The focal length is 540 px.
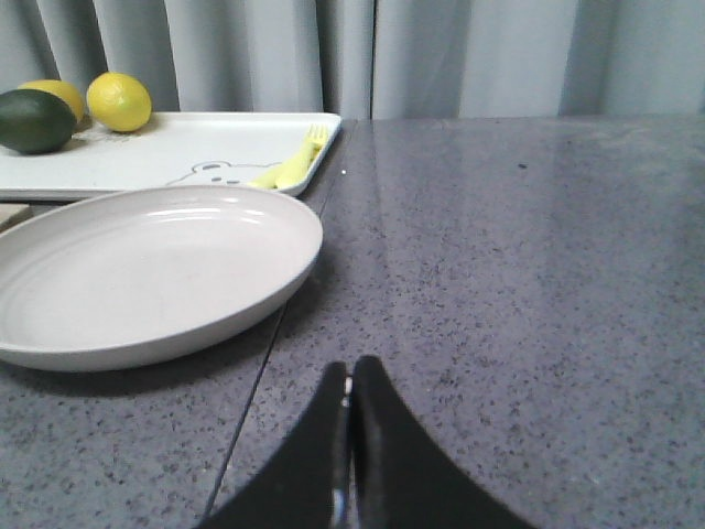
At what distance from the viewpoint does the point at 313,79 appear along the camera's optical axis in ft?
2.212

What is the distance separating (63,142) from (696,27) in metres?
0.700

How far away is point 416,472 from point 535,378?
18.0 cm

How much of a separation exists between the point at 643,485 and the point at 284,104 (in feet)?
1.960

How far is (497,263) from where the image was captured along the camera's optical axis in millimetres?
330

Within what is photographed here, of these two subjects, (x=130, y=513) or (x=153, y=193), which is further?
(x=153, y=193)

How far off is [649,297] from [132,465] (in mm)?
261

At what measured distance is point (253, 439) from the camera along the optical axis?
8.27 inches

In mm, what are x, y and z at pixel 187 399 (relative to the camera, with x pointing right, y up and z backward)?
(-69, -63, -232)

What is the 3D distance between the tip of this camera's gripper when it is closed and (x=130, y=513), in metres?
0.116

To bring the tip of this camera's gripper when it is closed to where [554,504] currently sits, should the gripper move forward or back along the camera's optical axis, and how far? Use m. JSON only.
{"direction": "forward", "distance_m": 0.064}

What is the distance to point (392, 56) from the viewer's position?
0.648 m

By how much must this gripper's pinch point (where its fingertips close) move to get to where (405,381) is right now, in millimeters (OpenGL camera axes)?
(22, -25, -120)

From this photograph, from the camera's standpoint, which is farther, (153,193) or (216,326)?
(153,193)

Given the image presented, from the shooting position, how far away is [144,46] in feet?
2.326

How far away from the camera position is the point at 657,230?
0.363m

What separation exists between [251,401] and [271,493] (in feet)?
0.549

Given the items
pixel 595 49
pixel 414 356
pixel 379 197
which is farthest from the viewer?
pixel 595 49

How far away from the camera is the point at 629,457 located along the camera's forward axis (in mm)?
196

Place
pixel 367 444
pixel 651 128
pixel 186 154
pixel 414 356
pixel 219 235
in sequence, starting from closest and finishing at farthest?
pixel 367 444
pixel 414 356
pixel 219 235
pixel 186 154
pixel 651 128

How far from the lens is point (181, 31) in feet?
2.160

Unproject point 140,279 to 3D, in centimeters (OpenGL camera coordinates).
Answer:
(-12.4, -1.6, -32.5)

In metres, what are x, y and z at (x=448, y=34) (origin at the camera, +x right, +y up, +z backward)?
(0.120, 0.260, -0.653)

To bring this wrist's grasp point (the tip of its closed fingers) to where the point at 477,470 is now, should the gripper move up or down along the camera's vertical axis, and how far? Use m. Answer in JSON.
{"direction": "down", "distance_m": 0.045}

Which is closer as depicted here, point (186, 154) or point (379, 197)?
point (379, 197)

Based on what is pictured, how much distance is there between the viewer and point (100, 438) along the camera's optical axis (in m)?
0.215
